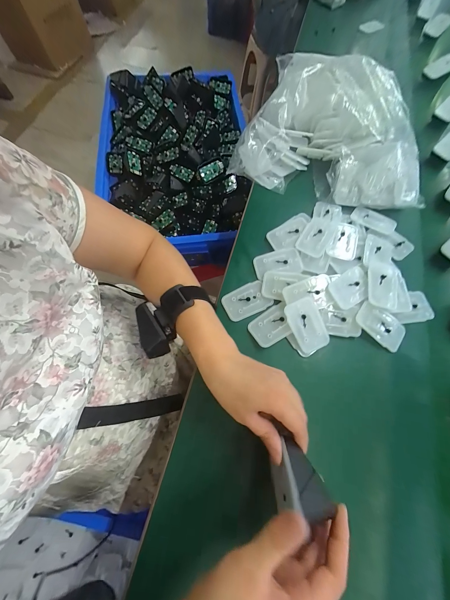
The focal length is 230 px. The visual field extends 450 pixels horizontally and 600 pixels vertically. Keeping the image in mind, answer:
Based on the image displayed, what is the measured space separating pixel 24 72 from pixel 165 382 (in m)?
2.037

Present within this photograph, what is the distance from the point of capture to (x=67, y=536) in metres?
0.438

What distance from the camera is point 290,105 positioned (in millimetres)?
412

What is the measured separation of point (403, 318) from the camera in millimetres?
313

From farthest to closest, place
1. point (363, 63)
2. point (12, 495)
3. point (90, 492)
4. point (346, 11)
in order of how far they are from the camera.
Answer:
point (346, 11) > point (363, 63) > point (90, 492) > point (12, 495)

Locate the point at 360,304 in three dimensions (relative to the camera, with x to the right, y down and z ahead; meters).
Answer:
(0.185, 0.006, 0.312)

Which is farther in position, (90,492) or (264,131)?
(264,131)

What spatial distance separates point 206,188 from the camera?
0.575 m

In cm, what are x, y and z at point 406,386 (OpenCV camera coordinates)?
(23.2, 11.0, 29.0)

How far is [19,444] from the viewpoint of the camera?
173 millimetres

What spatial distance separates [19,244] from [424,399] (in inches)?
17.47

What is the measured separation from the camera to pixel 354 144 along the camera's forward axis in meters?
0.384

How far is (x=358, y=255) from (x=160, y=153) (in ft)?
1.759

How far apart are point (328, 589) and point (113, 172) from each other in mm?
767

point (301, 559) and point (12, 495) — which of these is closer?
point (12, 495)

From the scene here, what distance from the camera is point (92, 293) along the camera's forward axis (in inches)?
8.68

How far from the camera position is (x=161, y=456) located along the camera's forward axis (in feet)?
1.182

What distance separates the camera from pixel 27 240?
164mm

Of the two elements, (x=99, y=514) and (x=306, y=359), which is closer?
(x=306, y=359)

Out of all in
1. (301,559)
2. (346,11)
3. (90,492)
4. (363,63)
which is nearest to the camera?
(301,559)

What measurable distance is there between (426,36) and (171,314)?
92.2cm

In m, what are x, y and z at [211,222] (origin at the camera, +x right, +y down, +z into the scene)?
(-0.034, -0.193, 0.564)

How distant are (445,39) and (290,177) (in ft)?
3.751
